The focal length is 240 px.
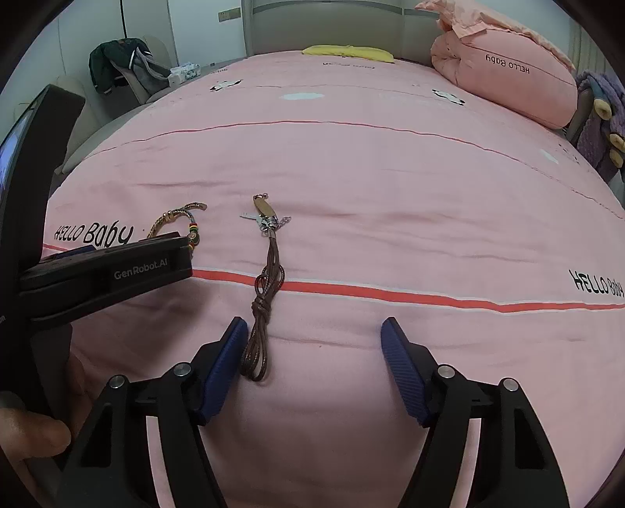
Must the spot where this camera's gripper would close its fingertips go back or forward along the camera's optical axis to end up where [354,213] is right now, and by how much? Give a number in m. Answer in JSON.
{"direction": "forward", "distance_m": 0.032}

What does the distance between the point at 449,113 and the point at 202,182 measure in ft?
1.446

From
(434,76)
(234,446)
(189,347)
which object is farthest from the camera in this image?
(434,76)

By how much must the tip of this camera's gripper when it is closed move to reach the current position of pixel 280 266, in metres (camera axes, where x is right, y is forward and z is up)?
(-0.020, 0.005, 0.037)

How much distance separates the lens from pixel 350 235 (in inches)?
5.89

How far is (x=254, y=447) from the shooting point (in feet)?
0.262

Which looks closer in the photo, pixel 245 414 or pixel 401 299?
pixel 245 414

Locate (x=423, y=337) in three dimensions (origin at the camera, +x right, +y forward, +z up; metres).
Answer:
(0.055, 0.110, -0.036)

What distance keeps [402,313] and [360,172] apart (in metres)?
0.130

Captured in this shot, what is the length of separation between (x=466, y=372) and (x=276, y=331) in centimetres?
10.1

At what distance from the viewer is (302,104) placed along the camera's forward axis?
1.043ft

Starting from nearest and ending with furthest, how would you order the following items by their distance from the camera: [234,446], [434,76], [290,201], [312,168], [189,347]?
[234,446] → [189,347] → [290,201] → [312,168] → [434,76]

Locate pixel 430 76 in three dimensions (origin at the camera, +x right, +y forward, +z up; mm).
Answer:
(480, 667, 786)

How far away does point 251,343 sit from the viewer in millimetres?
107

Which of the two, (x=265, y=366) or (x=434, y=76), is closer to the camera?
(x=265, y=366)

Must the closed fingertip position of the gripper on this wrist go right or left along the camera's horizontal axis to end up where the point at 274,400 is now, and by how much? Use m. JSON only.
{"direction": "left", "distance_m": 0.019}

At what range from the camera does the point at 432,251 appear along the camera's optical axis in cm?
14.2

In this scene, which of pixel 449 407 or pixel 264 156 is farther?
pixel 264 156

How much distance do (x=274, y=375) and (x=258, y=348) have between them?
0.015 m

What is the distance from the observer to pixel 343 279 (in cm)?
13.1

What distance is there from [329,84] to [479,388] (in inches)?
22.32

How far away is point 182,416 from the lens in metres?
0.052

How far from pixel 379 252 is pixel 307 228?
48 millimetres

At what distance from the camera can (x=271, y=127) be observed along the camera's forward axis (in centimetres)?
25.9

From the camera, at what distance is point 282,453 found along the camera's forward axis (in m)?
0.079

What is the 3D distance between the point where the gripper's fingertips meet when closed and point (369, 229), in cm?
7.4

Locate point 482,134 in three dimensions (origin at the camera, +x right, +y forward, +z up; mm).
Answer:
(285, 286, 225)
